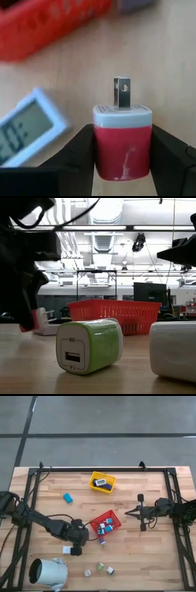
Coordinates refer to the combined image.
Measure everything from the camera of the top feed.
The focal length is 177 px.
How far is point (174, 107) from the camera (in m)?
0.122
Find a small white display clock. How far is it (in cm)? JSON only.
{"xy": [17, 133], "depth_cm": 11.4}
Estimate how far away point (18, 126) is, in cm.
11.4
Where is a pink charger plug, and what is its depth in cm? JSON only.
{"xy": [122, 142], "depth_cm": 8.2}
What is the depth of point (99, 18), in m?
0.130
